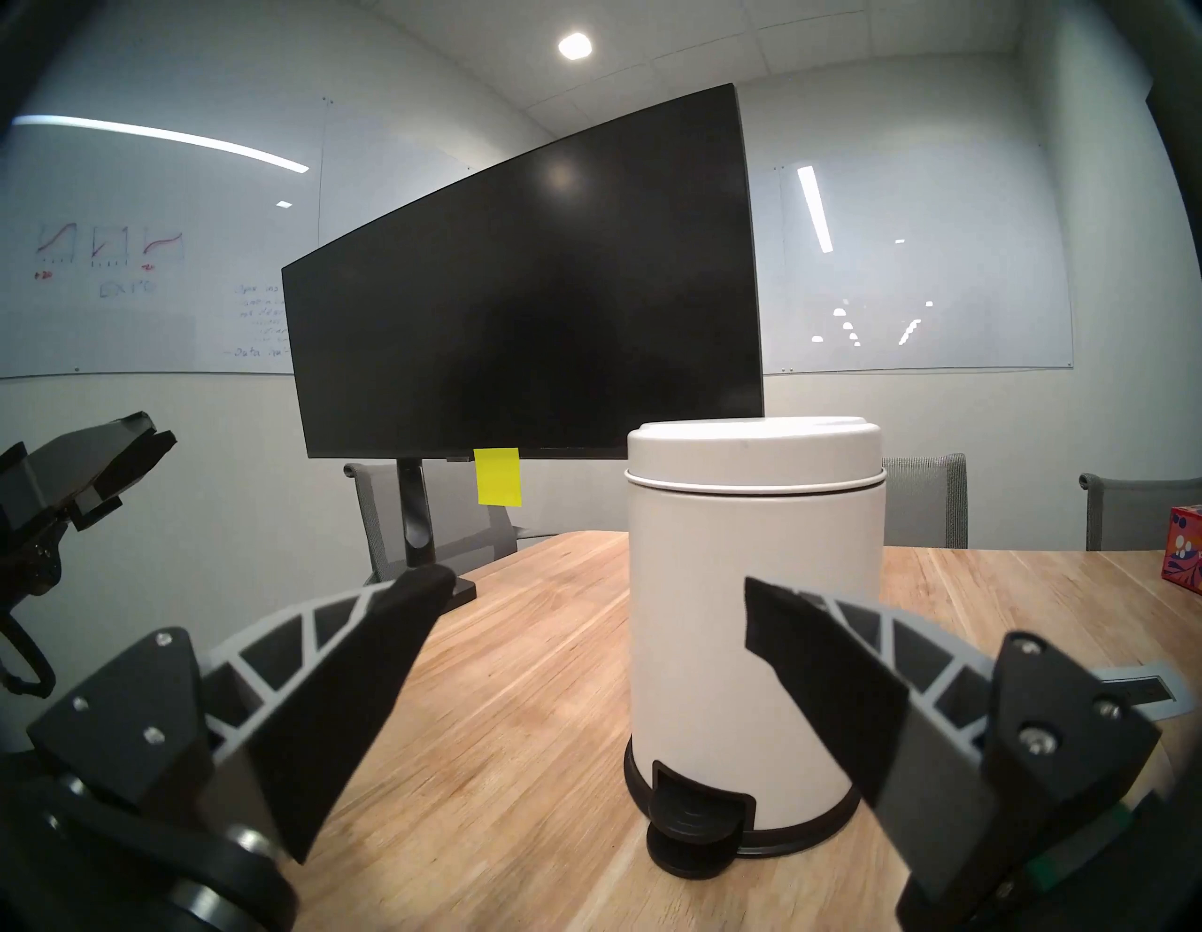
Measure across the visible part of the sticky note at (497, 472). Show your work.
Actual size ≈ 7.5 cm
Opposite edges: (496, 448), (499, 505)
Apparent size = √((499 − 496)² + (505 − 448)²) = 57 px
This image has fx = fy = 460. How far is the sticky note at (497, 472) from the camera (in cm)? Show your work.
Distance = focal length × actual size ÷ apparent size = 460 × 7.5 ÷ 57 = 60.5 cm
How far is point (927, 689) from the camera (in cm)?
6.3
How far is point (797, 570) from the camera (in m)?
0.23
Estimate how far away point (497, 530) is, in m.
1.38
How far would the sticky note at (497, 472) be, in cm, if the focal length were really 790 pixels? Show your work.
Distance = focal length × actual size ÷ apparent size = 790 × 7.5 ÷ 57 = 103.9 cm
